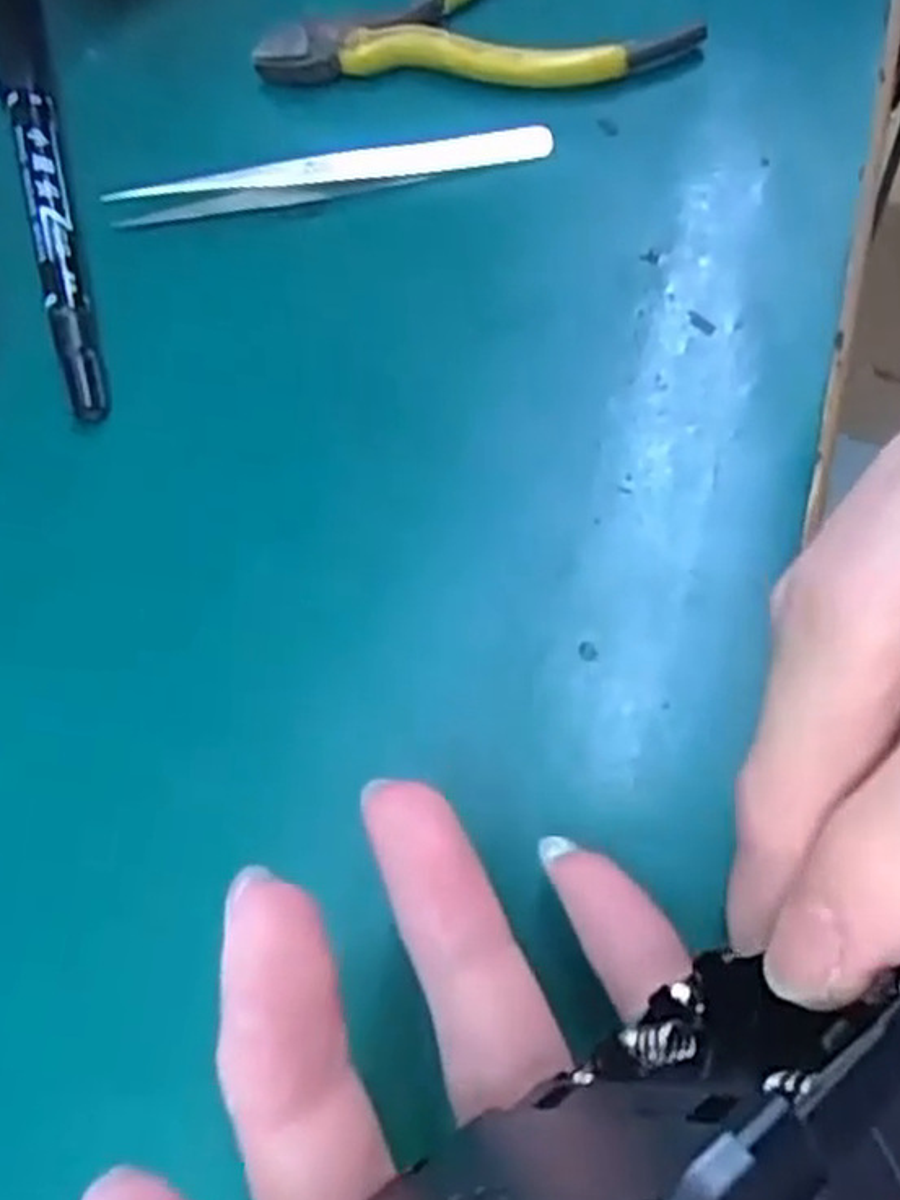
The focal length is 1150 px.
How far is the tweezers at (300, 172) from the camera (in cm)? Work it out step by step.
Opposite edges: (118, 214), (554, 136)
Real size parallel to the image plane: about 10.7 cm
Size in pixels = sqrt((554 - 118)^2 + (214 - 136)^2) = 443 px
Distance from the camera = focal length * real size / size in pixels = 1150 * 10.7 / 443 = 27.8 cm
